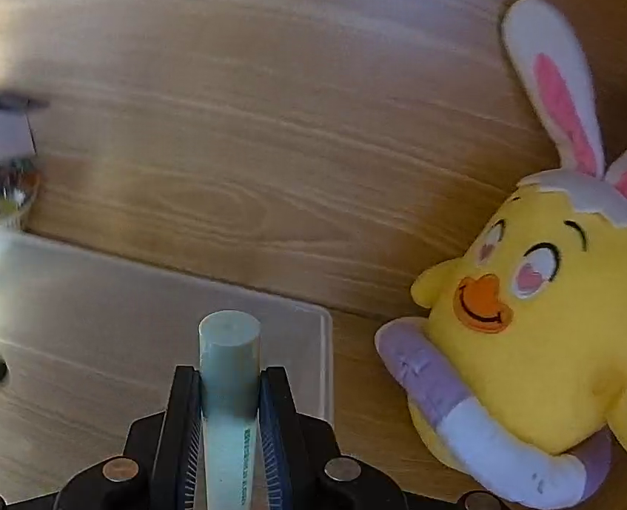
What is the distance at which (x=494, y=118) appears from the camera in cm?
27.7

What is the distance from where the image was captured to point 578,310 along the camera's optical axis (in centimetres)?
18.5

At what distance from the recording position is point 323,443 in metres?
0.09

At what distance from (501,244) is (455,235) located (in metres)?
0.09

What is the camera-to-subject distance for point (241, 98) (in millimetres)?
278

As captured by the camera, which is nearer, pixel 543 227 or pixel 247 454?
pixel 247 454

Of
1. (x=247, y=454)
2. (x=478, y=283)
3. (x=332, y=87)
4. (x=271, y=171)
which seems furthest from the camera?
(x=271, y=171)

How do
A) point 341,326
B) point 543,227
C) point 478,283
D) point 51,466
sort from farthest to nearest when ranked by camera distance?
point 341,326 > point 478,283 > point 543,227 > point 51,466

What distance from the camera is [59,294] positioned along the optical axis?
22.0 centimetres

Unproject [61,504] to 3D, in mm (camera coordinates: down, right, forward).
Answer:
(40, -38, 56)

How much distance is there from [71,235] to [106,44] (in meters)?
0.15

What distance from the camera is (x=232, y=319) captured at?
113mm

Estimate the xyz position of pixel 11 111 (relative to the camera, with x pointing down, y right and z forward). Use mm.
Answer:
(-104, -204, 255)

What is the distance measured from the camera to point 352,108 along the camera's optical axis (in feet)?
0.92

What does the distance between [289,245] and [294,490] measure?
266 millimetres

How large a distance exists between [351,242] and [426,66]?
5.29 inches

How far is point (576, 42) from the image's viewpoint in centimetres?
21.4

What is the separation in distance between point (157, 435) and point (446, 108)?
26.1 cm

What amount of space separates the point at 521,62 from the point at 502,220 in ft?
0.32

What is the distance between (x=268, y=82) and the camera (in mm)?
272

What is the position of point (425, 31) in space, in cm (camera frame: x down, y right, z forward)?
(-13.5, 7.4, 25.1)

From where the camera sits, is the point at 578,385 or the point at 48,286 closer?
the point at 578,385

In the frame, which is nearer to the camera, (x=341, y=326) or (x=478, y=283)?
(x=478, y=283)
